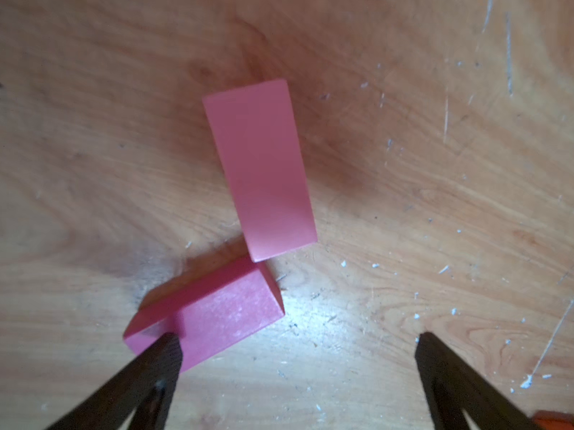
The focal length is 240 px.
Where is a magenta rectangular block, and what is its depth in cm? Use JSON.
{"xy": [209, 319], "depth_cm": 10.0}
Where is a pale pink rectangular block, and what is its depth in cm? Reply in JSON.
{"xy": [259, 169], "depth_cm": 8.8}
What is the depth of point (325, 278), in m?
0.125
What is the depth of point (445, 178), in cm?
12.4
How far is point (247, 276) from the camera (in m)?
0.098
